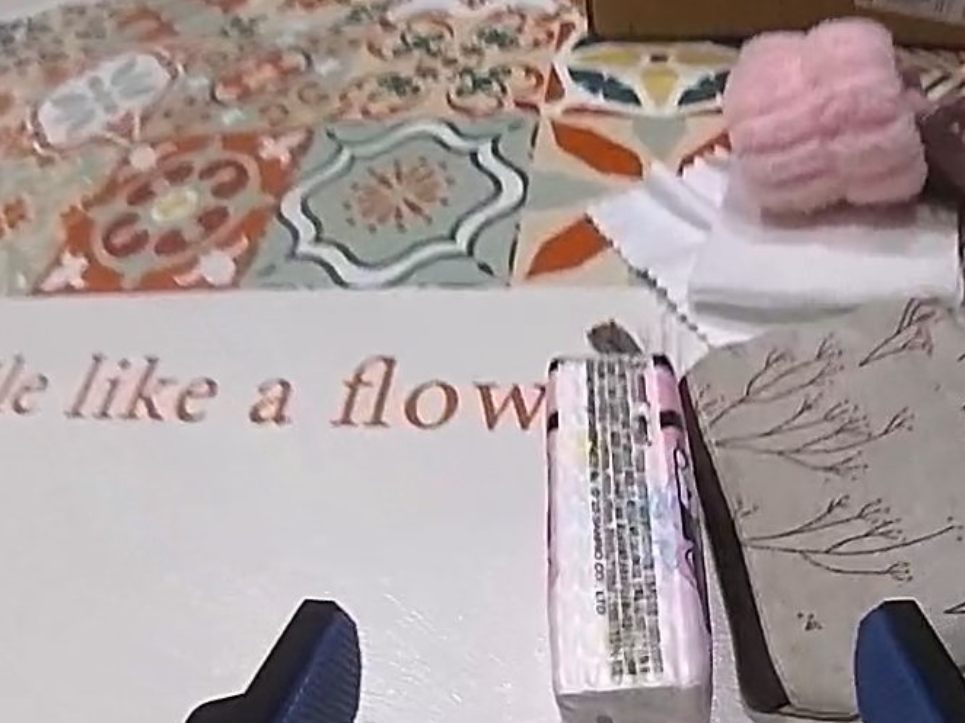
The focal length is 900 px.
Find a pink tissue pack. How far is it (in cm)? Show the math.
Location: (626, 545)
Endpoints: (548, 566), (704, 559)
Span in pixels = sqrt((704 - 548)**2 + (566 - 559)**2) = 156 px
Real span ~ 2.6 cm
Distance from the camera = focal length * real span / span in pixels = 900 * 2.6 / 156 = 15.0 cm
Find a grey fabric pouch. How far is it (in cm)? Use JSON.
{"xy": [873, 502], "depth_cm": 19.4}
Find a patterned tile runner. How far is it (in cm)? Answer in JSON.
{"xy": [108, 166], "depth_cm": 33.2}
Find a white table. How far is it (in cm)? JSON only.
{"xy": [35, 633], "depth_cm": 18.9}
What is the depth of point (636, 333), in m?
0.253
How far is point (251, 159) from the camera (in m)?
0.324
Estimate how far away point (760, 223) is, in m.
0.266
